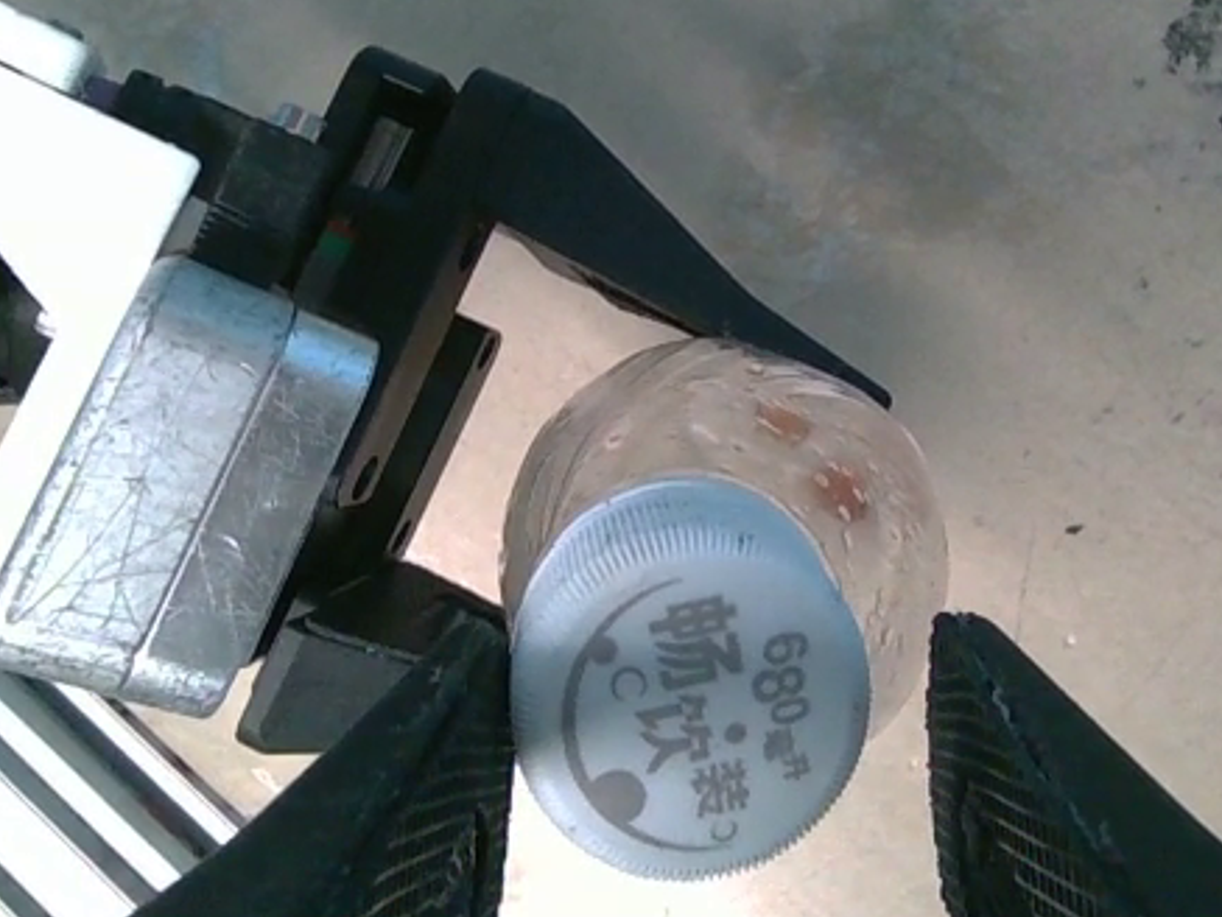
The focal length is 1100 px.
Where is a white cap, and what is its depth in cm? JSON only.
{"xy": [692, 666], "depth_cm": 9.5}
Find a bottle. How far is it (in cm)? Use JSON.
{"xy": [728, 560], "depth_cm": 9.5}
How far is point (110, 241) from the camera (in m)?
0.11
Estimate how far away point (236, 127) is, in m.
0.12
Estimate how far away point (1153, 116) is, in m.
0.35
